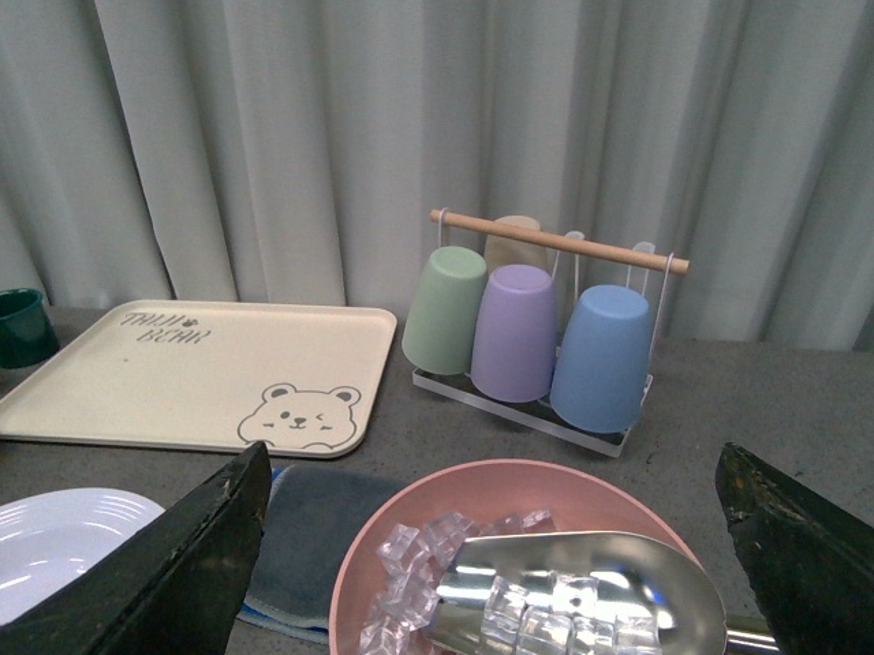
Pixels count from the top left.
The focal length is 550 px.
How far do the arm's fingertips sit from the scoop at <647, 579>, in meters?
0.234
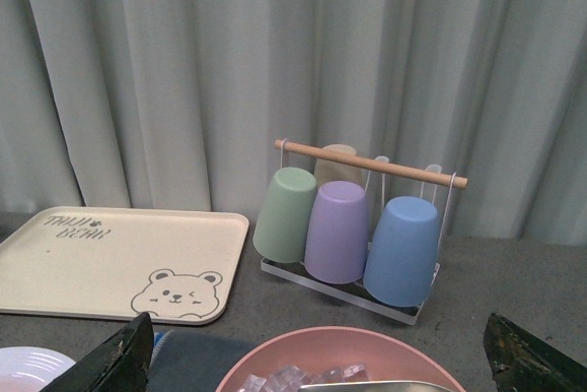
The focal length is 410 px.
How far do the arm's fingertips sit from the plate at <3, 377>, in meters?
0.448
